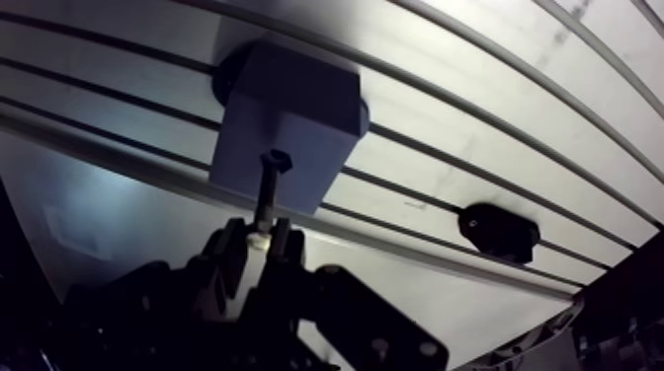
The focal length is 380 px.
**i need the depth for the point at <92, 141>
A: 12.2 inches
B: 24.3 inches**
A

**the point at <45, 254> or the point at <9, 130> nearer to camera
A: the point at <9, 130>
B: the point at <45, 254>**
A

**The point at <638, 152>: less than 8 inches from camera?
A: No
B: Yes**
A

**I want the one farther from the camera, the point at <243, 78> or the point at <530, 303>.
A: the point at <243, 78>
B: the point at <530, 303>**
B

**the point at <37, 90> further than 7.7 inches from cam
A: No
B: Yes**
B

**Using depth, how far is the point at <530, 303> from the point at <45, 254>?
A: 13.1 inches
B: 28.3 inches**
B

